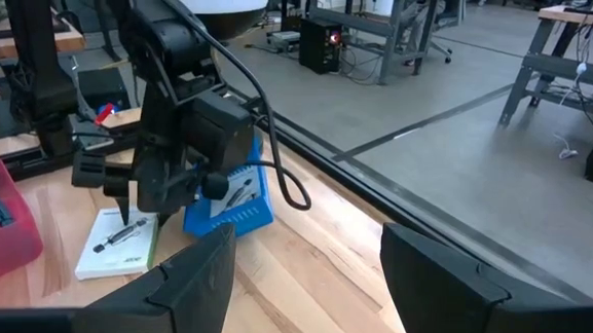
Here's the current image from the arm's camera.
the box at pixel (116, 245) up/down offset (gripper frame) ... 17.0 cm down.
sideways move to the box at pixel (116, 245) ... 22.4 cm to the left.
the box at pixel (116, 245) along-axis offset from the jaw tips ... 27.5 cm.
